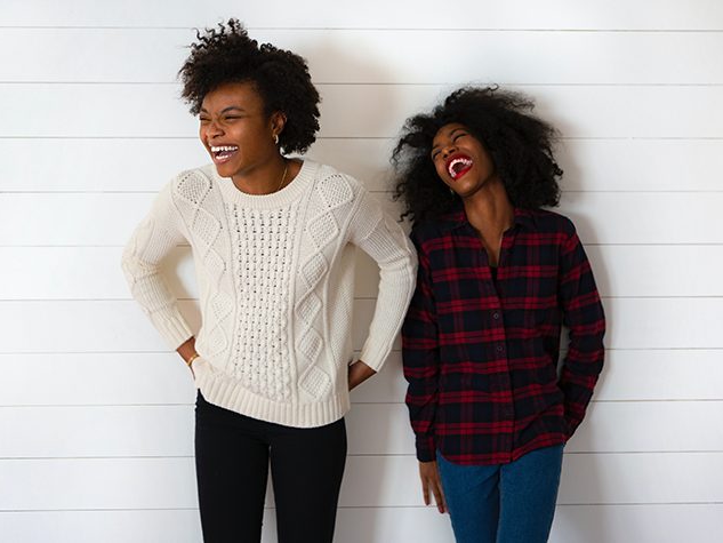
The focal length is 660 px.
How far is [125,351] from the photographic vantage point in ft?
4.97

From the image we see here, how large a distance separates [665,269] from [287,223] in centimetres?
89

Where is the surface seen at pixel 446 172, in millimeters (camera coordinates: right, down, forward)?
(169, -198, 1322)

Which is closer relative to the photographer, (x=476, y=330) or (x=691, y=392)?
(x=476, y=330)

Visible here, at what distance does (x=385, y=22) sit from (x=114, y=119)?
0.63 m

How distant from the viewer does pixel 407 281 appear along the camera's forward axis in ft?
4.41

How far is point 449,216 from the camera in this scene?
4.51ft

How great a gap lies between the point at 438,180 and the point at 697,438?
88cm

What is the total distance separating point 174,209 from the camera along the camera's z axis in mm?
1303

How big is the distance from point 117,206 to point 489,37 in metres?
0.90

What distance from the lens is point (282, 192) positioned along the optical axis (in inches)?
48.8

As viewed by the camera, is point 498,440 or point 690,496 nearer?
point 498,440

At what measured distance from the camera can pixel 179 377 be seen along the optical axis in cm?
152

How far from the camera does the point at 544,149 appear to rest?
55.8 inches

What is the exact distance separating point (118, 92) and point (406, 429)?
3.26 ft

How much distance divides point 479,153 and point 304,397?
59cm

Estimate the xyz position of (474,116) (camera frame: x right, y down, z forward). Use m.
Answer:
(0.23, -0.32, 1.35)

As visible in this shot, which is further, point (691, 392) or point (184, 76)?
point (691, 392)

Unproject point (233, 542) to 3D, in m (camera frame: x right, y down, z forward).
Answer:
(-0.25, 0.53, 1.30)

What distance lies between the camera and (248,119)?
3.85ft

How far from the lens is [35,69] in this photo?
4.74 feet
